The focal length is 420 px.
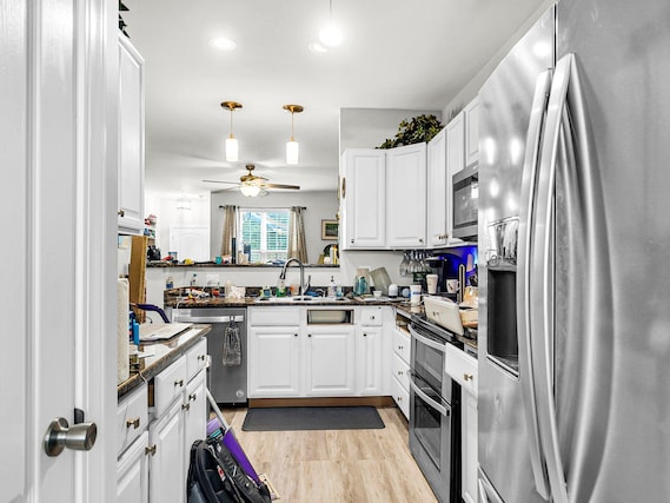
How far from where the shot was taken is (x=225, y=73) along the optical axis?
133 inches

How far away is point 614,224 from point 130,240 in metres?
2.04

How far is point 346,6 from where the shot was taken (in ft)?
7.93

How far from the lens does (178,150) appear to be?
595 cm

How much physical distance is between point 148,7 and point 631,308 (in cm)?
284

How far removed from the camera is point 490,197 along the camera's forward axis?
1.15 metres

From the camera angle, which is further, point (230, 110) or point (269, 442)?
point (230, 110)

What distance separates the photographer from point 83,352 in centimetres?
81

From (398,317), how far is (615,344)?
280 centimetres

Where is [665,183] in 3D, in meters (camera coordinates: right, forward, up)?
(0.43, 0.54, 0.09)

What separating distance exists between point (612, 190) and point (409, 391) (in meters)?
2.41

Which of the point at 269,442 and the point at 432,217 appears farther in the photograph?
the point at 432,217

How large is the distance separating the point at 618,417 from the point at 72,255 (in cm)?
97

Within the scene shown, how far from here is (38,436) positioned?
0.68 metres

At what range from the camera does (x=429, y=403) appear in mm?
2148

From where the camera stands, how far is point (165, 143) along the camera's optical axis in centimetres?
559

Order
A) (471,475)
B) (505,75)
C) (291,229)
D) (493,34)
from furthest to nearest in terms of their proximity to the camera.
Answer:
(291,229), (493,34), (471,475), (505,75)

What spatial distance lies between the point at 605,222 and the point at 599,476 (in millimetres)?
389

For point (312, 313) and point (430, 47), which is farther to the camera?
point (312, 313)

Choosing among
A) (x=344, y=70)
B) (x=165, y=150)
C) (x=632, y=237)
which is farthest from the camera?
(x=165, y=150)

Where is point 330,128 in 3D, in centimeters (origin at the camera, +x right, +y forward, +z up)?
(-6, 483, 142)

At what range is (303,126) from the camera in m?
4.75

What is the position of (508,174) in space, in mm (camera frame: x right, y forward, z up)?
(423, 1020, 187)
